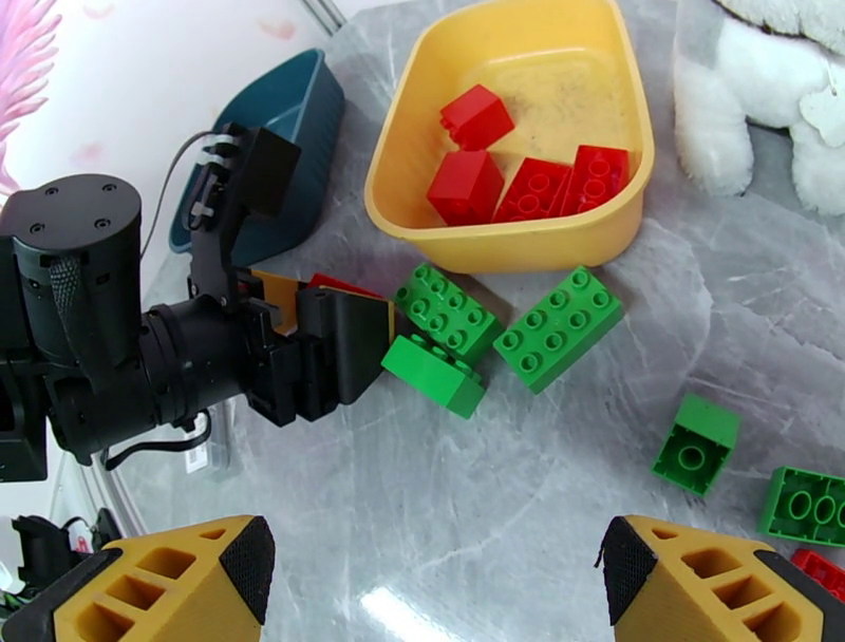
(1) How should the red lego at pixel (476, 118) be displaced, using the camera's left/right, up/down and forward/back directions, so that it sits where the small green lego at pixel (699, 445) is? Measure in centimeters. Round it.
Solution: right: 9, then down: 20, then back: 12
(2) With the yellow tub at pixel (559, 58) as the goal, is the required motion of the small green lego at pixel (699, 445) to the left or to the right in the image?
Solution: left
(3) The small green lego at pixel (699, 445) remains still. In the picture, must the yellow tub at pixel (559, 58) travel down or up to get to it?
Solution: down
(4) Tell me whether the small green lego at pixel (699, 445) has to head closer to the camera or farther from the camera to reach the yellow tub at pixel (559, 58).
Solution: farther
